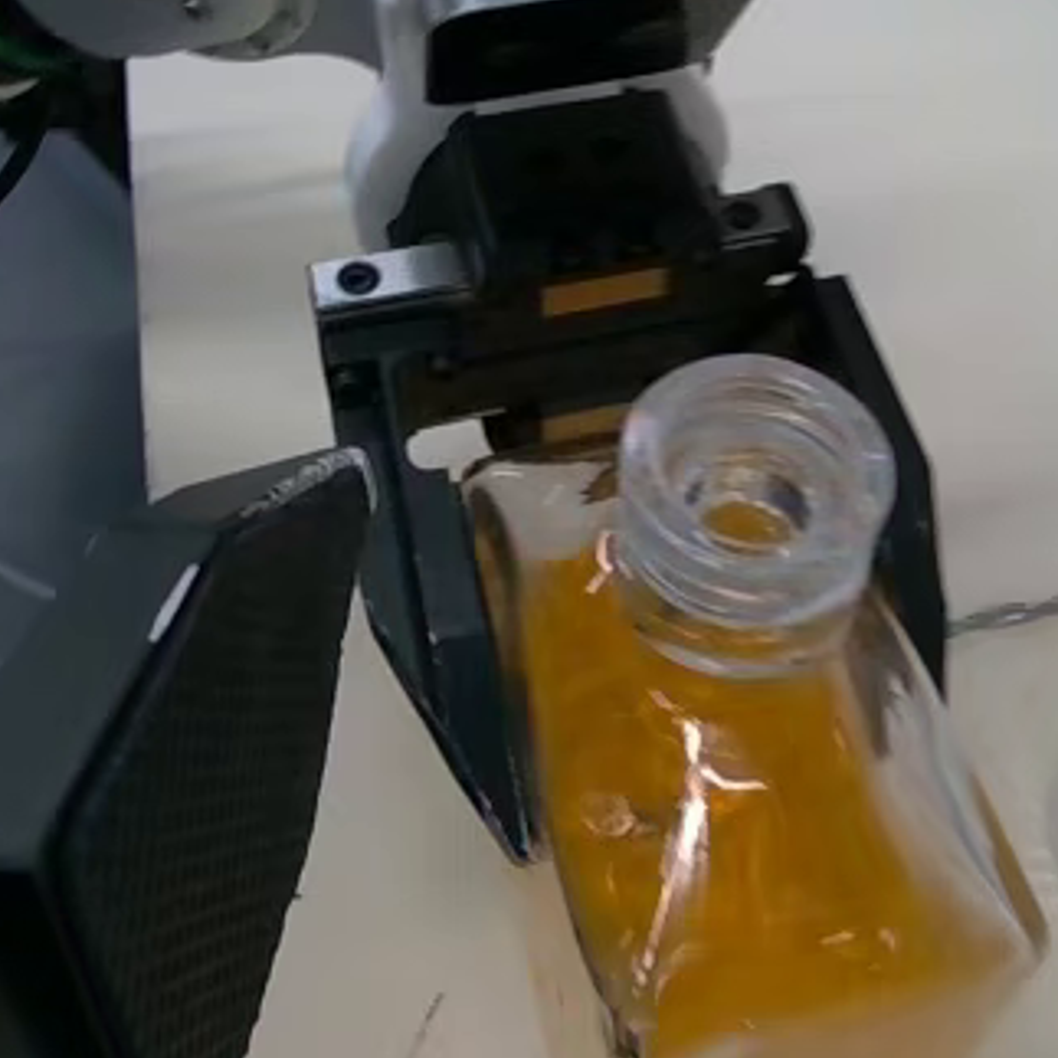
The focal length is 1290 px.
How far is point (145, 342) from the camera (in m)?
0.343
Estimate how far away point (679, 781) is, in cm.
14.2
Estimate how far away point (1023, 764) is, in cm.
27.5
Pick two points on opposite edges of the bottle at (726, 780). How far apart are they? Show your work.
True span ≈ 5.0 cm
Edges: (541, 826), (945, 727)
Span in pixels = √((945 − 541)² + (826 − 727)²) = 416 px
